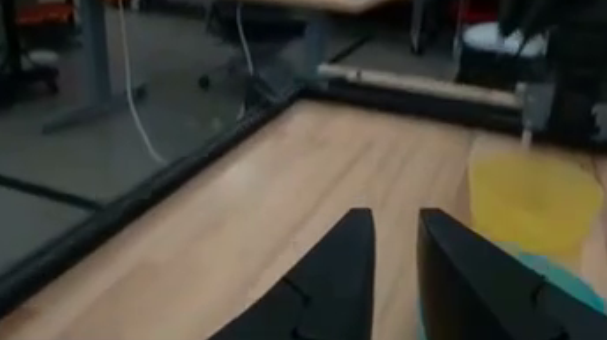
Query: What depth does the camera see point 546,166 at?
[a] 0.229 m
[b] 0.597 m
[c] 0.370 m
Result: b
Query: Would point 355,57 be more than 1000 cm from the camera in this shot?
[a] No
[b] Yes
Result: a
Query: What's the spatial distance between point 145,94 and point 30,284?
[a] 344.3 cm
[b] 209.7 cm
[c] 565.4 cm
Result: a
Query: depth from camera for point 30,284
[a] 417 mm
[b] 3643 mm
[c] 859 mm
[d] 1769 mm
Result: a
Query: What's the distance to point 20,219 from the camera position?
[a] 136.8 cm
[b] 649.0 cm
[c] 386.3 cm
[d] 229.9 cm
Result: d
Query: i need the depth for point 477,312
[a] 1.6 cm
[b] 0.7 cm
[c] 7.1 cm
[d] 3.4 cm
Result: c
